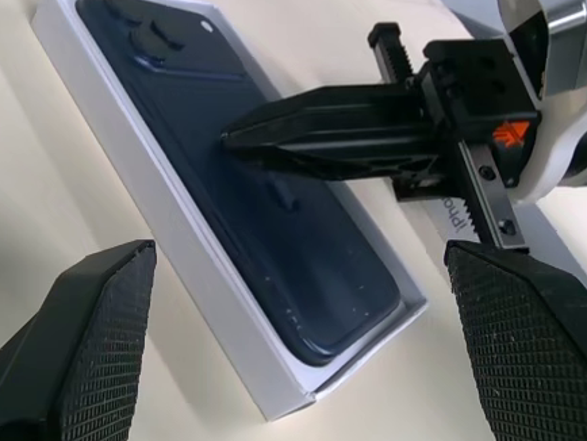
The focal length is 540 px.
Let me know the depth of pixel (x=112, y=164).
About 18.5cm
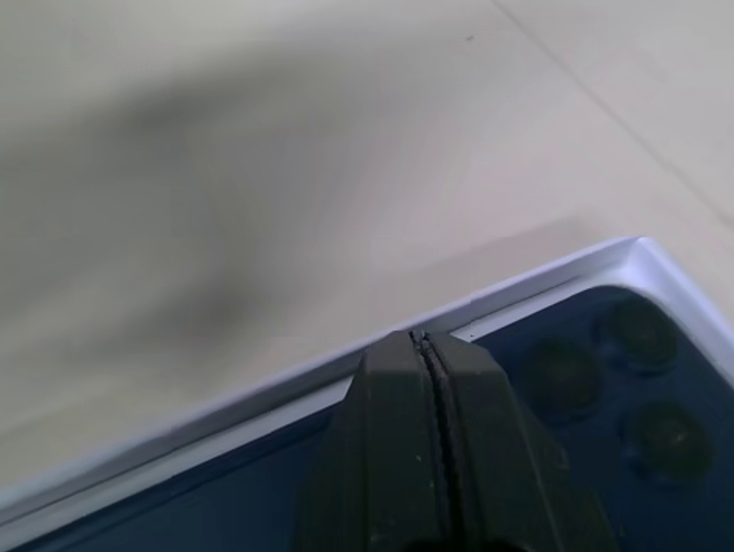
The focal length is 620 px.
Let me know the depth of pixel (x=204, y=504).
About 9.2cm
